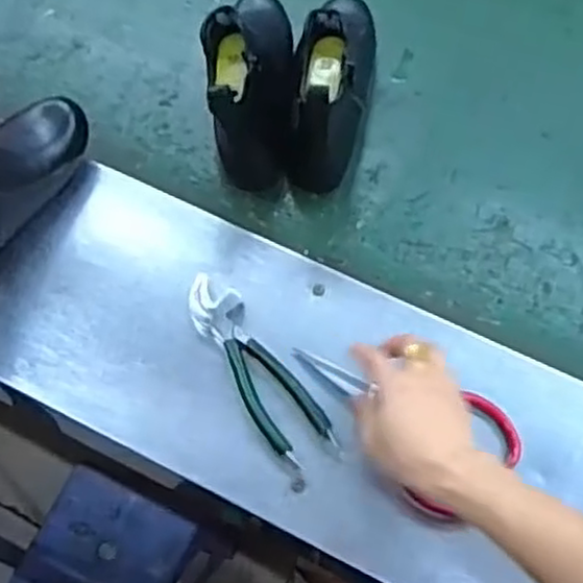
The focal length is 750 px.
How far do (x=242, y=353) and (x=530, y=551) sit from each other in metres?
0.315

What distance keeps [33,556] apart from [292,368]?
662mm

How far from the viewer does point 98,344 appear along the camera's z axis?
0.674 meters

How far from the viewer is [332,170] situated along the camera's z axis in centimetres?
78.0

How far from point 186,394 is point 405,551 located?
0.227 metres

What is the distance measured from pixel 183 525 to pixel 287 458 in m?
0.585

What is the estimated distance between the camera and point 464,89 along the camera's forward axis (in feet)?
2.744

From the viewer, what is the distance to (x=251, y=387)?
0.640 meters

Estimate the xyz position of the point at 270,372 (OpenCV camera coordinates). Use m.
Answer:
(-0.018, 0.071, 0.646)

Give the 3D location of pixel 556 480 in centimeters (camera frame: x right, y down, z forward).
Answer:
(21.5, 15.3, 58.4)

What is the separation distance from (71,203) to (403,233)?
32.9cm

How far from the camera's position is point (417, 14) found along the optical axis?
2.903 ft

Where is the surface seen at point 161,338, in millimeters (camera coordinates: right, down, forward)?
(-116, 43, 674)

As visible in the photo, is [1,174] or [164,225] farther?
[164,225]

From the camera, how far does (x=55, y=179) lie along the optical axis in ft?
2.371

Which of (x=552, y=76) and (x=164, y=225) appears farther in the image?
(x=552, y=76)

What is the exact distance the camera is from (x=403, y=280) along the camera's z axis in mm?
717

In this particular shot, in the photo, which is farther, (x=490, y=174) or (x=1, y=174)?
(x=490, y=174)

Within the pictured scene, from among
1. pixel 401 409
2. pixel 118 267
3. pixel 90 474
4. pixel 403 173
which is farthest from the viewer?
pixel 90 474

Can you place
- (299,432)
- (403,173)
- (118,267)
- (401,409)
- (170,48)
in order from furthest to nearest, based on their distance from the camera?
(170,48)
(403,173)
(118,267)
(299,432)
(401,409)

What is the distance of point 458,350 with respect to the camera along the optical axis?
644 mm

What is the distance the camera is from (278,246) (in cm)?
73.0

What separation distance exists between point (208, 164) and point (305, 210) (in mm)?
116
